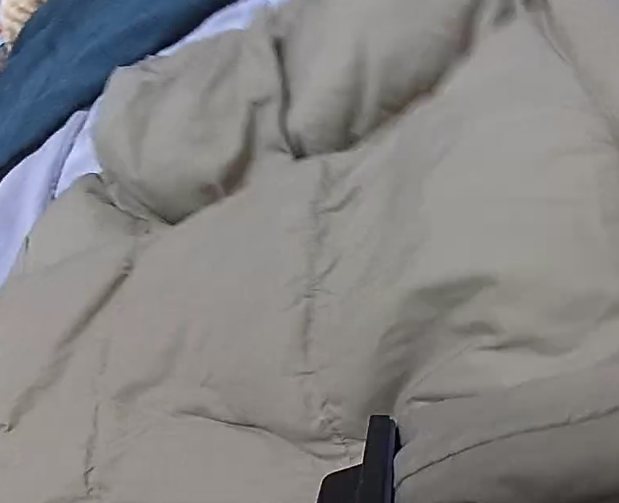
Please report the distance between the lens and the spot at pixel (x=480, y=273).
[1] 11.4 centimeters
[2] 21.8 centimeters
1

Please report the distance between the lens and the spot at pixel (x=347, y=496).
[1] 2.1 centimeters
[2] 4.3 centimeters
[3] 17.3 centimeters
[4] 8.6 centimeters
4

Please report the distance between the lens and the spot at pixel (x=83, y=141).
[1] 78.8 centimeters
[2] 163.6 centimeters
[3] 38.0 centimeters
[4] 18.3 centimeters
3

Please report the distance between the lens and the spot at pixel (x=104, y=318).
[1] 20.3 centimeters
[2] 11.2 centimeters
1

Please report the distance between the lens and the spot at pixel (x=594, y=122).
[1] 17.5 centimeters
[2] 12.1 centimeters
2

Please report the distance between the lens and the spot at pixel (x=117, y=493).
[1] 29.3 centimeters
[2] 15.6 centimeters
2

